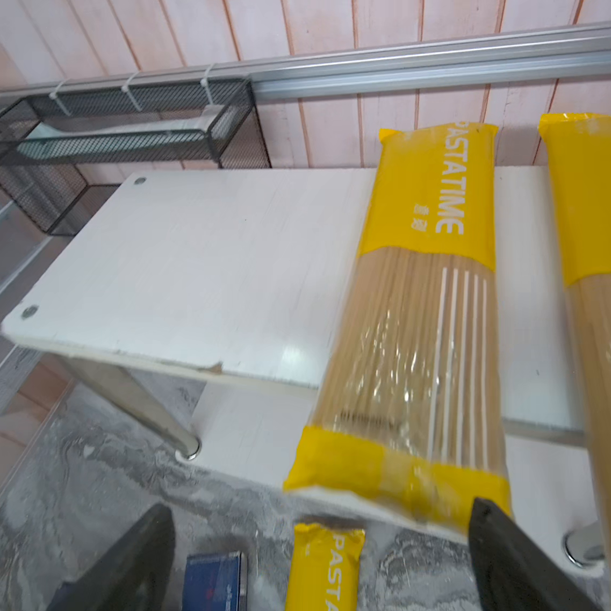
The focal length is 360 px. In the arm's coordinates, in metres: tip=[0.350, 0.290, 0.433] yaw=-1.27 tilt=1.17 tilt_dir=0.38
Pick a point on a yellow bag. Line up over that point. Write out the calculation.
Yellow bag: pixel (423, 312)
Where the gripper would land: (384, 607)
Gap right in the picture: about 0.048 m
Gap up in the picture: about 0.097 m
Picture right, in the arm's axes = (cos(yaw), sin(yaw)) = (cos(-1.27), sin(-1.27)) = (0.296, -0.955)
Picture up, in the arm's axes = (-sin(yaw), cos(yaw)) = (0.955, 0.296)
Move = gap right * picture right + gap up * picture up = 0.048 * (0.296, -0.955) + 0.097 * (0.955, 0.296) = (0.107, -0.017) m
New position = tip + move = (0.350, 0.290) + (0.107, -0.017) = (0.457, 0.273) m
Length of the move = sqrt(0.107^2 + (-0.017)^2) = 0.108 m
Lined up before moving (within 0.02 m)? 0.108 >= 0.02, so no
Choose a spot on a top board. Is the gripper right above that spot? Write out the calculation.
Top board: pixel (217, 267)
Where the gripper would land: (384, 607)
Gap right in the picture: about -0.085 m
Gap up in the picture: about 0.177 m
Picture right, in the arm's axes = (cos(yaw), sin(yaw)) = (cos(-1.27), sin(-1.27)) = (0.296, -0.955)
Picture up, in the arm's axes = (-sin(yaw), cos(yaw)) = (0.955, 0.296)
Move = gap right * picture right + gap up * picture up = -0.085 * (0.296, -0.955) + 0.177 * (0.955, 0.296) = (0.144, 0.134) m
New position = tip + move = (0.350, 0.290) + (0.144, 0.134) = (0.494, 0.424) m
Length of the move = sqrt(0.144^2 + 0.134^2) = 0.197 m
Lined up (within 0.02 m)? 0.197 >= 0.02, so no
